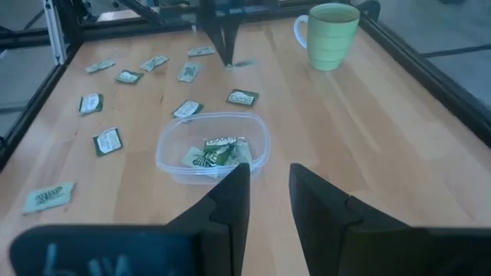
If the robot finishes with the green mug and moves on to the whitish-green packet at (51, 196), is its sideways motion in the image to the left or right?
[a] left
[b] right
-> a
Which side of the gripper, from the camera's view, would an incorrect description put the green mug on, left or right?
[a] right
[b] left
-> b
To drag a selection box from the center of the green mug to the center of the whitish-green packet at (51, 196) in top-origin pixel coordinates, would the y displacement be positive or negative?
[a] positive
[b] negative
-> a
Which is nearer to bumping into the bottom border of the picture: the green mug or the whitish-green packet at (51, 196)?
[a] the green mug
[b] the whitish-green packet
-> b
